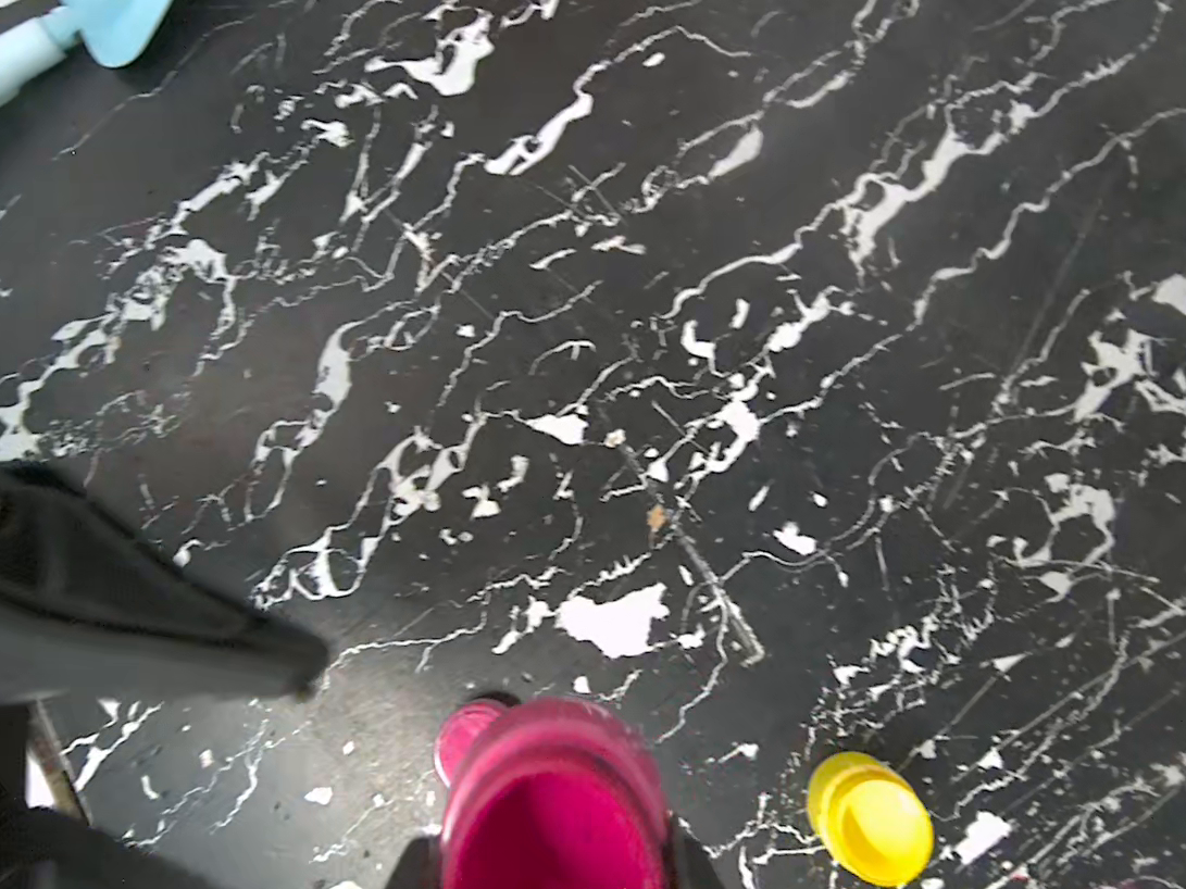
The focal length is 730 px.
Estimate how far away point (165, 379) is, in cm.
31.7
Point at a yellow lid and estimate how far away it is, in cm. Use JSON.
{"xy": [870, 821], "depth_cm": 23.1}
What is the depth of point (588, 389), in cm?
29.1
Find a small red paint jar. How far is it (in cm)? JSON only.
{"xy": [551, 839], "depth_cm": 8.8}
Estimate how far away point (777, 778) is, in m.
0.264
